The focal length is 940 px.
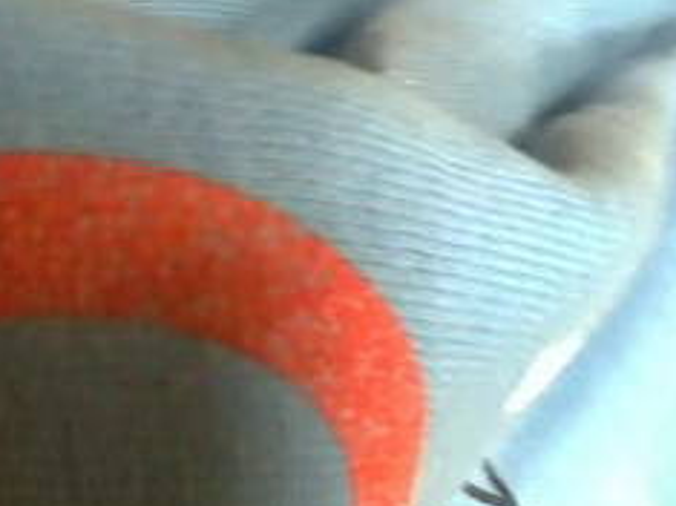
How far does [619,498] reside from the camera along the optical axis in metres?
0.221

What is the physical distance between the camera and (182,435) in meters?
0.074

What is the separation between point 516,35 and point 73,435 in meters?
0.146

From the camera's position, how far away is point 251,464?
0.076 m

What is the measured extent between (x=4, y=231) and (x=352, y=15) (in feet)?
0.405

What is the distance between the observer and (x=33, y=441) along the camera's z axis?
71 mm

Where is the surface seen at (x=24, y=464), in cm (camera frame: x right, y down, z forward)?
(-2.5, 1.7, 7.1)

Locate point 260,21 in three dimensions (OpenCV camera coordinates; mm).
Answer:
(-15, -41, 172)

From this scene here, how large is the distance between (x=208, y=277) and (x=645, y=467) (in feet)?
0.567

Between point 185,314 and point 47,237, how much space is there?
0.042 ft

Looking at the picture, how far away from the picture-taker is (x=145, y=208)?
74 mm

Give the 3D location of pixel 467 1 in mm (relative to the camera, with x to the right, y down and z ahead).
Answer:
(23, -47, 191)

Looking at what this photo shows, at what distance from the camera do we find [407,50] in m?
0.182

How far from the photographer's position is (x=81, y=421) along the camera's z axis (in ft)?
0.236

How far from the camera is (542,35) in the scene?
20.0cm

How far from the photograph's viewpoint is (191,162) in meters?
0.076
